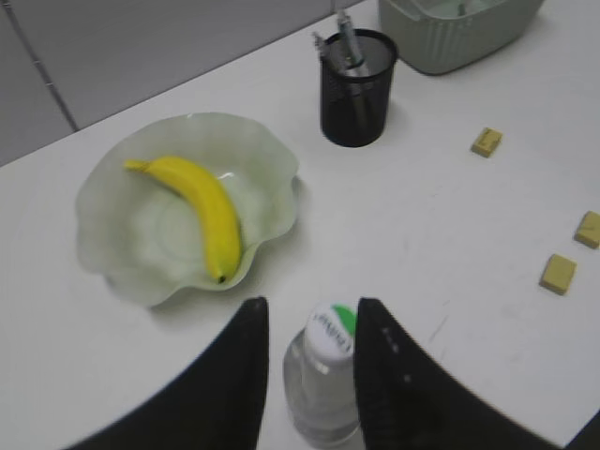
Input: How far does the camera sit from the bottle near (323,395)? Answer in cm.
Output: about 26 centimetres
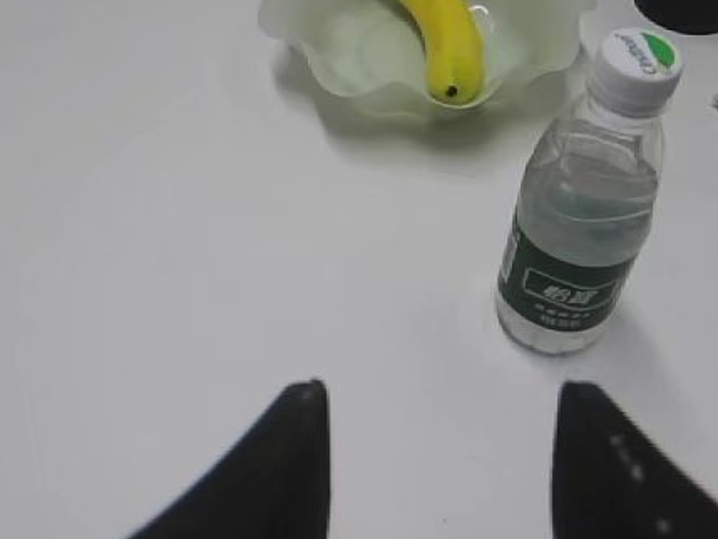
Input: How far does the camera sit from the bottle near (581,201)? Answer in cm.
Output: about 32 centimetres
